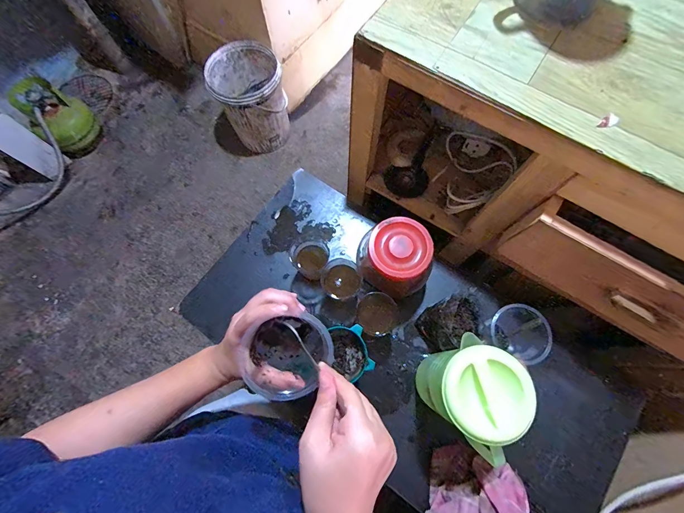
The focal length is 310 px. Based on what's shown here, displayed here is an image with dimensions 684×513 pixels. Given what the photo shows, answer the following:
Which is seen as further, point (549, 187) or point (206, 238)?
point (206, 238)

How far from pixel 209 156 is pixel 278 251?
1.254 m

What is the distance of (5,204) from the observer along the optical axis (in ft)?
4.989

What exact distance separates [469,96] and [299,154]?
1316mm

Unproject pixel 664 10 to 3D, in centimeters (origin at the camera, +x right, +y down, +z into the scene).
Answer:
(43.9, -33.5, 42.7)

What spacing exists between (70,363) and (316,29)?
72.14 inches

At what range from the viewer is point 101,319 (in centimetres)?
138.3

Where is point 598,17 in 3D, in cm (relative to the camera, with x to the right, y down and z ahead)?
(34.5, -32.3, 42.3)

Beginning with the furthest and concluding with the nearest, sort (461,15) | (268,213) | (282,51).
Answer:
(282,51) > (268,213) > (461,15)

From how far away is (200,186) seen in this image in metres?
1.603

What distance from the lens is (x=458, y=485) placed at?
1.605ft

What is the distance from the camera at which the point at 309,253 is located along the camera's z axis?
64.9 centimetres

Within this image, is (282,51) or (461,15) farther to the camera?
(282,51)

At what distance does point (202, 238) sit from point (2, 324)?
912 mm

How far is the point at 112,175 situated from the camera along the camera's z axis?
1.651 meters

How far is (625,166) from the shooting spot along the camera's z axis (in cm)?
35.8

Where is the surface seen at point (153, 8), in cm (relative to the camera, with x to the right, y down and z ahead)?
(-94.3, -124.4, 157.0)

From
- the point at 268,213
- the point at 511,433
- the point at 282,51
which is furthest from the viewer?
the point at 282,51

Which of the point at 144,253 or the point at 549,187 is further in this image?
the point at 144,253

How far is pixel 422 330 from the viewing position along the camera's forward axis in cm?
58.8

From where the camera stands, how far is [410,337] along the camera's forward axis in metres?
0.591

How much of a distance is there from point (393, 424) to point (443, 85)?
0.546m

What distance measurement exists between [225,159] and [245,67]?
443 mm
